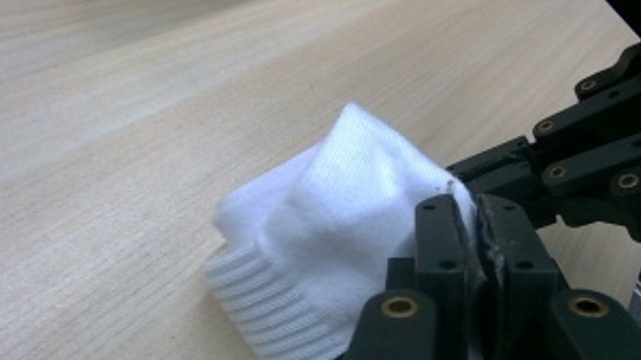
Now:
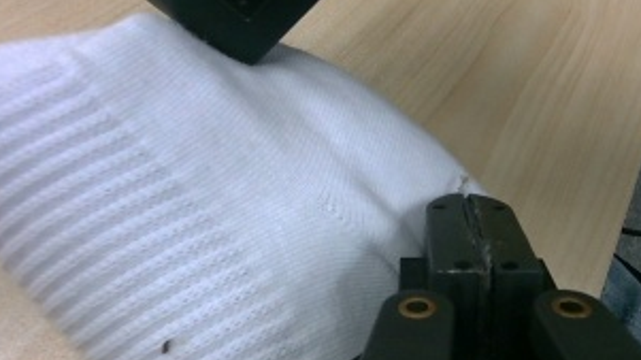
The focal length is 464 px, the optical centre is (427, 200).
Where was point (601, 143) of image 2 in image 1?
[600, 288]
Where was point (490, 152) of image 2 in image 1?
hidden
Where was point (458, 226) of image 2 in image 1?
on the gripper
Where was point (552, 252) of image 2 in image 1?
out of view
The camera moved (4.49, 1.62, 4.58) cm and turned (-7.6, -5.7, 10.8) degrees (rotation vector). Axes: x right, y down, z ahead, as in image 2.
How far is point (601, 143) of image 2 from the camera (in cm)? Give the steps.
Match in image 1: (600, 288)
Lens distortion: small
Without the rotation = (600, 288) rotated by (7.6, 5.7, -10.8) degrees = (660, 189)
Parallax in x = 660 - 601 = 59 px
Pixels from centre = 660 - 427 = 233 px
Depth = (focal length × move right - pixels from centre × move ahead) / parallax = (464 × 4.49 - 233 × 4.58) / 59 = (2083.36 - 1067.14) / 59 = 1016.22 / 59 = 17.2 cm
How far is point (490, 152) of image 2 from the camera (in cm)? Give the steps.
Match in image 1: hidden, so can't triangulate
Depth ≈ 15.1 cm
